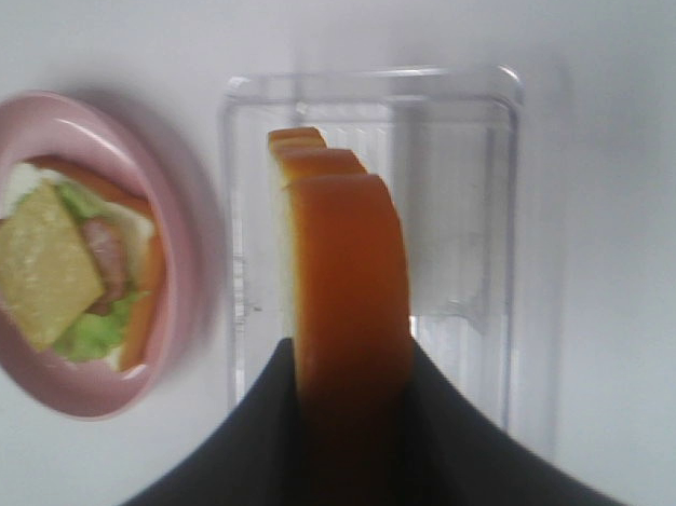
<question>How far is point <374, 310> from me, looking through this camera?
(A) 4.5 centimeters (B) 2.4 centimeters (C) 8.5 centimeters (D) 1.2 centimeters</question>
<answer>(C)</answer>
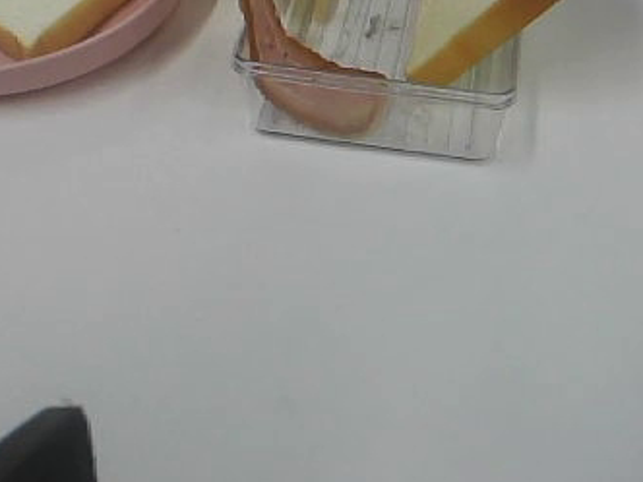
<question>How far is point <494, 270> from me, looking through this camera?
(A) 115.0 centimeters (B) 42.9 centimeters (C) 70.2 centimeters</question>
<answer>(B)</answer>
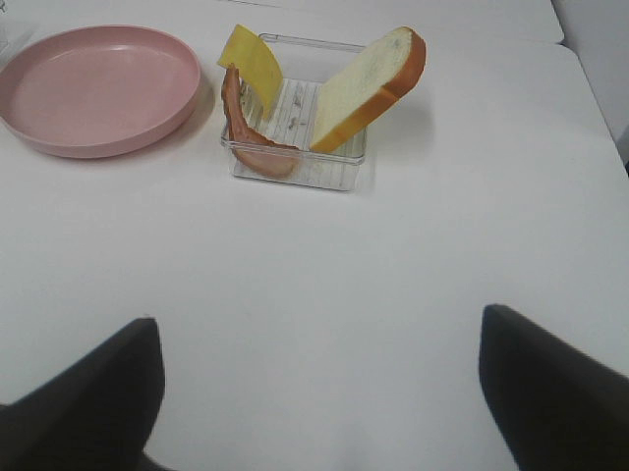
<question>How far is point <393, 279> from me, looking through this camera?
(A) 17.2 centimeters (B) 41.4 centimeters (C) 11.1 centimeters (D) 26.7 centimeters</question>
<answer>(B)</answer>
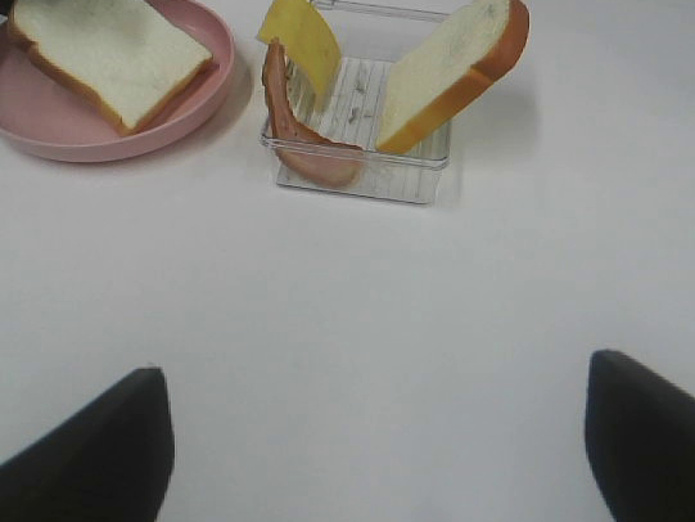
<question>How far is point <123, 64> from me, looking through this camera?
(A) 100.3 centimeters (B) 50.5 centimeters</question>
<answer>(B)</answer>
